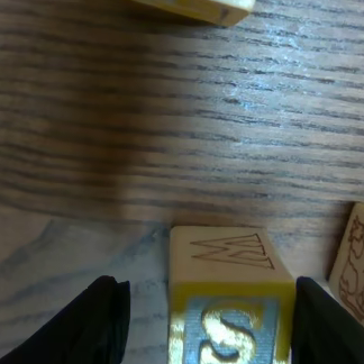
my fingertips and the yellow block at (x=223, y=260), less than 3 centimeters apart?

Yes

